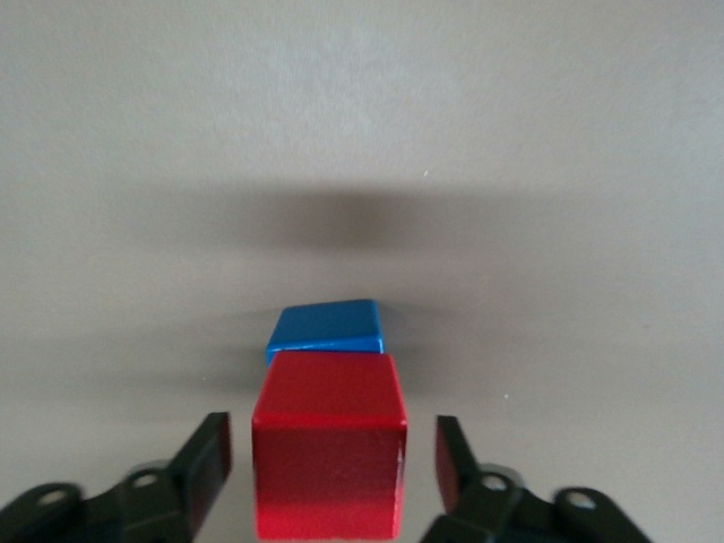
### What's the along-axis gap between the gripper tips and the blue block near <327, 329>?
about 35 mm

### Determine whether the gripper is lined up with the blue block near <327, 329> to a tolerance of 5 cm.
yes

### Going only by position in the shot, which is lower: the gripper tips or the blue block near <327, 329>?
the gripper tips

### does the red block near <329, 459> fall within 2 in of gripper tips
yes

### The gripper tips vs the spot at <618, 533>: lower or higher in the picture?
higher

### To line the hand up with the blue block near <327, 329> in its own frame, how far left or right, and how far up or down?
5 mm left, 31 mm up

